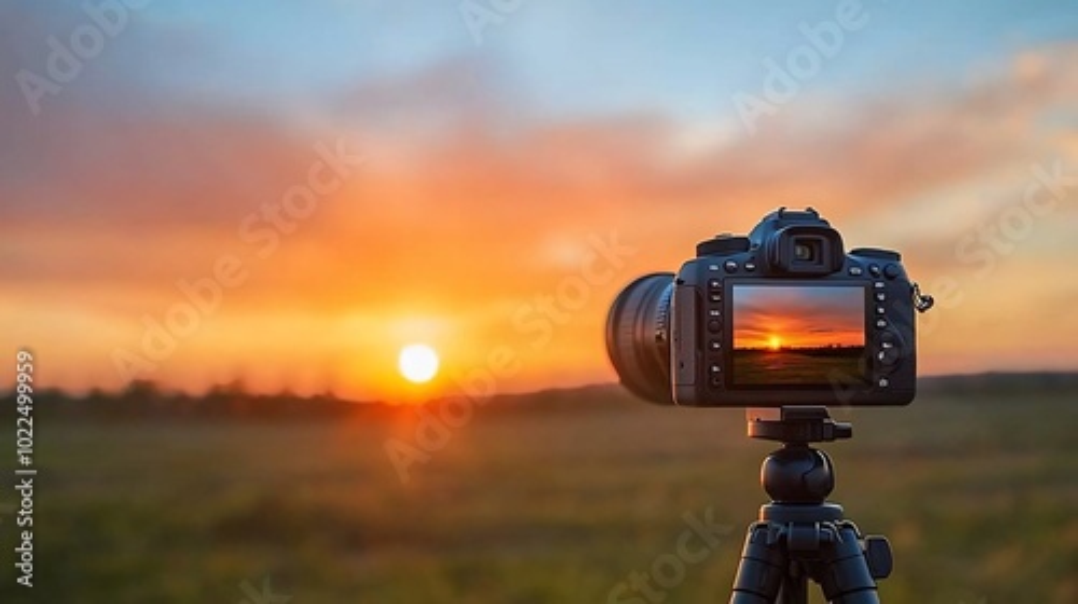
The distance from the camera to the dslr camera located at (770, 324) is 99.1 cm.
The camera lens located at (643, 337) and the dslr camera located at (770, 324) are 12.1 cm apart.
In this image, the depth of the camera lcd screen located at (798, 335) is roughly 98.9 cm.
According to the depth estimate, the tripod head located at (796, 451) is 104.5 cm from the camera.
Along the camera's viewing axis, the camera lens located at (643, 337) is 109.2 cm out.
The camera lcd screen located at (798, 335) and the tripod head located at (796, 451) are 9.0 cm apart.
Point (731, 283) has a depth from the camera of 99.2 cm.
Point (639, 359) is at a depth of 110.2 cm.
